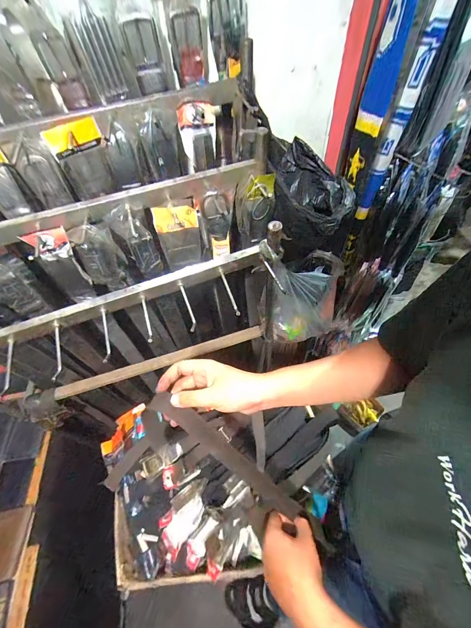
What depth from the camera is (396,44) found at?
0.428m

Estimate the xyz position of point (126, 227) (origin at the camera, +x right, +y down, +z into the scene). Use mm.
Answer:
(-182, -144, 462)

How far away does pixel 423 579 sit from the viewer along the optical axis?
23.4cm

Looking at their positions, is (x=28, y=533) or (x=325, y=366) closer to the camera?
(x=325, y=366)

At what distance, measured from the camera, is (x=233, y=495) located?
56.9 cm

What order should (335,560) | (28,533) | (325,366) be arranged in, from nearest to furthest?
(325,366) < (335,560) < (28,533)

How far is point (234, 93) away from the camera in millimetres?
485

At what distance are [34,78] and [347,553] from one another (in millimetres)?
986

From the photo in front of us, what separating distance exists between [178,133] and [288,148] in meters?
0.216

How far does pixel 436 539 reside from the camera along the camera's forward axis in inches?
8.49

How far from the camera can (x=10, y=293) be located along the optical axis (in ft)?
1.428

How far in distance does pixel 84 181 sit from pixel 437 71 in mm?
632

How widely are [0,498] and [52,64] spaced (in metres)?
1.000

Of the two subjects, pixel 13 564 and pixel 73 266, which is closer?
pixel 73 266

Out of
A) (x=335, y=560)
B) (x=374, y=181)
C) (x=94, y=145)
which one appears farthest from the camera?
(x=374, y=181)

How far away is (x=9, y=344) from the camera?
1.438 ft

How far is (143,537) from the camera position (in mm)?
599

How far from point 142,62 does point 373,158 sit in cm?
45.6

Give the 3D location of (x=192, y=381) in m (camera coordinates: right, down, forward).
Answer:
(-0.065, 0.103, 0.421)

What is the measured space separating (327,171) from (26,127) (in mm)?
502

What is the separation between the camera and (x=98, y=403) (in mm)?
861

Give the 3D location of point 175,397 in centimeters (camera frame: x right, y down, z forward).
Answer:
(-8.4, 11.9, 39.1)
